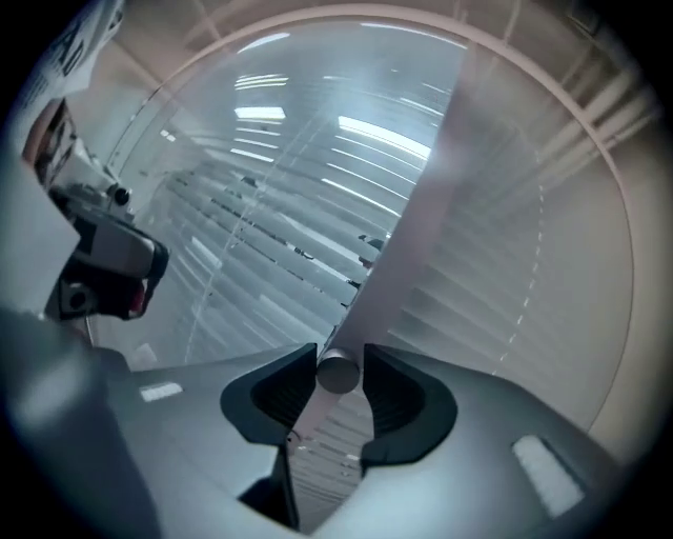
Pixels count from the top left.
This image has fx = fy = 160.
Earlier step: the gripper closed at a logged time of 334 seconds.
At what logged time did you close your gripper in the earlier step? 334 seconds
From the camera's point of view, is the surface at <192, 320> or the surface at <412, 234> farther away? surface at <192, 320>
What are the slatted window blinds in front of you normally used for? They are used to control light and privacy at a window.
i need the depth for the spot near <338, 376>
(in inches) 3.8
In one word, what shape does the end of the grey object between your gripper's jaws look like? Round
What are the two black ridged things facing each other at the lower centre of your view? Your gripper's finger pads
